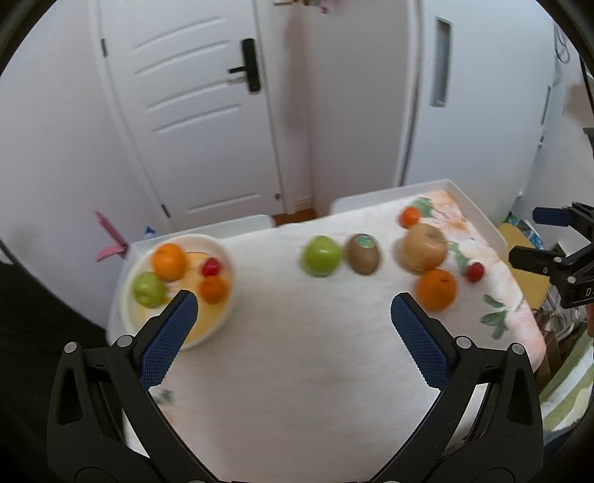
> Find the depth of the surface at column 421, row 251. [millimeters] No need to be exact. Leave out the unit.
269
> What's the depth of the surface at column 196, row 239 in this frame, in millimeters? No need to be exact. Leave out the unit.
352
> Estimate how far from the lens the surface at column 461, row 284 is. [millimeters] No need to be exact. Leave out the unit.
274
